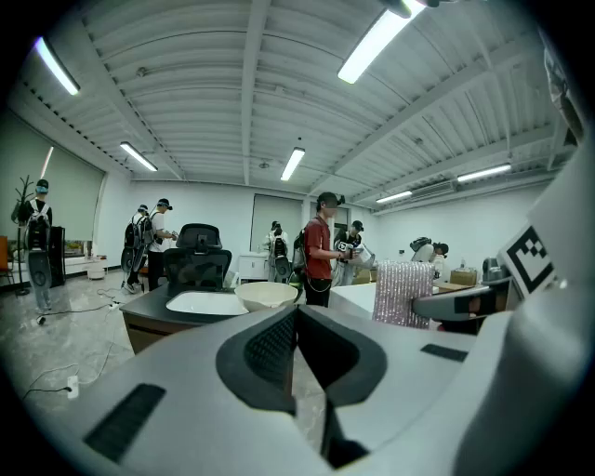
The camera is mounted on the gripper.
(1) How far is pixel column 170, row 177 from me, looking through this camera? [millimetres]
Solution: 2833 millimetres
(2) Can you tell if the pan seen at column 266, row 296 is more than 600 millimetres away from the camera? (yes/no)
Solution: Yes
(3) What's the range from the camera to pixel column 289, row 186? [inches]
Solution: 154 inches
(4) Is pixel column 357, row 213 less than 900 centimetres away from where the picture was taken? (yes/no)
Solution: Yes
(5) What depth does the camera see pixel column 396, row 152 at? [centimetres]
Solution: 201 centimetres
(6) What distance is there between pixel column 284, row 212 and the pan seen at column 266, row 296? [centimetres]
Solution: 357 centimetres
